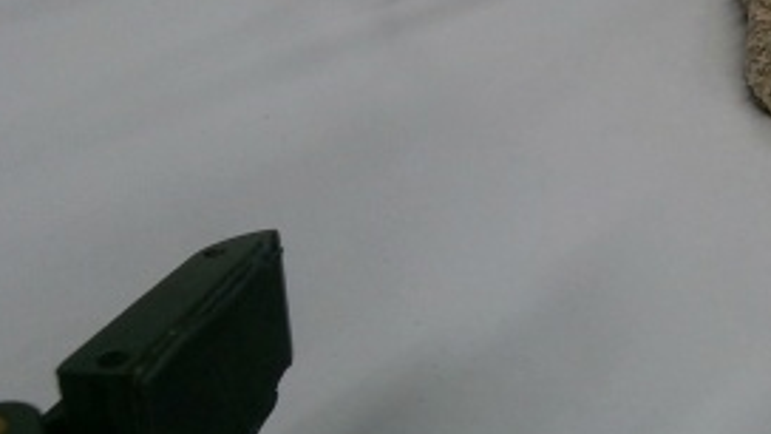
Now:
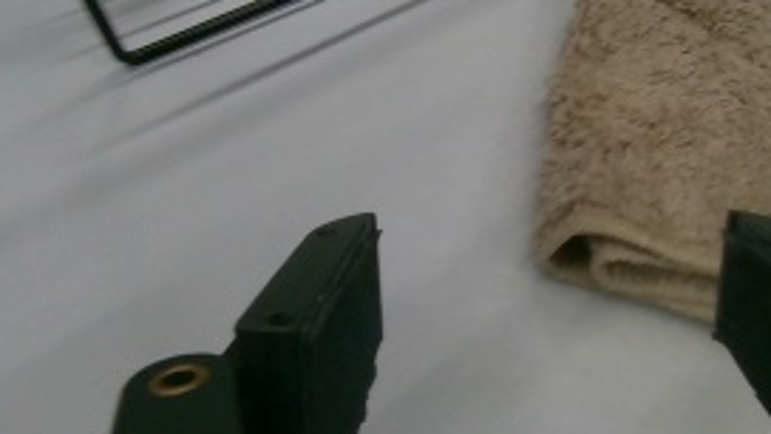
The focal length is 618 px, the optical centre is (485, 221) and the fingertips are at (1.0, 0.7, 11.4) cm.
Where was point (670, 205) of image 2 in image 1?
out of view
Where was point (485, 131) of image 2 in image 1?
[688, 14]
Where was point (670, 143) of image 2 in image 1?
out of view
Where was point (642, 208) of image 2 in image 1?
out of view
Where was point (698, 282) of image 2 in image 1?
out of view
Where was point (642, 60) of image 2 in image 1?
out of view
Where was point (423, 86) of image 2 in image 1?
out of view
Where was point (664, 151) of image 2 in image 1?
out of view
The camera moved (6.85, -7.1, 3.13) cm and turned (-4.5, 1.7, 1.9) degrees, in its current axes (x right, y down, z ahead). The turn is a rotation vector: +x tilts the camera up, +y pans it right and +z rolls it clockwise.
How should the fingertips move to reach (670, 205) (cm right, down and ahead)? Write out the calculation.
In image 1: out of view, so can't triangulate
Depth by eye ≈ 17.0 cm
Right of the camera = (x - centre x) * depth / focal length = (670 - 485) * 17.0 / 618 = 5.1 cm
Down from the camera = (y - centre y) * depth / focal length = (205 - 221) * 17.0 / 618 = -0.4 cm
Offset = (right, down, depth) - fingertips = (5.1, -0.4, 17.0) - (1.0, 0.7, 11.4) = (4.1, -1.1, 5.6) cm
Would closing now pinch that exact spot? no
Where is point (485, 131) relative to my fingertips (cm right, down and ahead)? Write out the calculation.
In image 1: (688, 14)
Lens distortion: small
Corrected for the turn = (688, 14) rotated by (4.5, -1.7, -1.9) degrees = (666, -46)
Parallax in x = 666 - 485 = 181 px
Pixels from centre = 666 - 485 = 181 px
Depth = (focal length * move right - pixels from centre * move ahead) / parallax = (618 * 6.85 - 181 * 3.13) / 181 = (4233.3 - 566.53) / 181 = 3666.77 / 181 = 20.3 cm
Right of the camera = (x - centre x) * depth / focal length = (485 - 485) * 20.3 / 618 = 0.0 cm
Down from the camera = (y - centre y) * depth / focal length = (131 - 221) * 20.3 / 618 = -3.0 cm
Offset = (right, down, depth) - fingertips = (0.0, -3.0, 20.3) - (1.0, 0.7, 11.4) = (-1.0, -3.7, 8.9) cm
Would closing now pinch that exact spot? no
